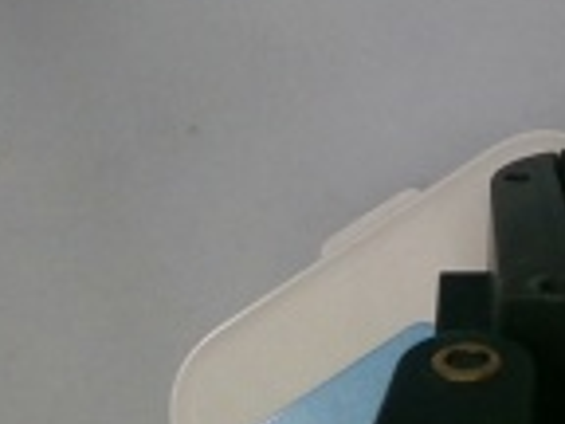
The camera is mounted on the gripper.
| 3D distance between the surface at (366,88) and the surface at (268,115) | 2 cm |
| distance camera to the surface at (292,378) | 12 cm |
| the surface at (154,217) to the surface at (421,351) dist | 10 cm |
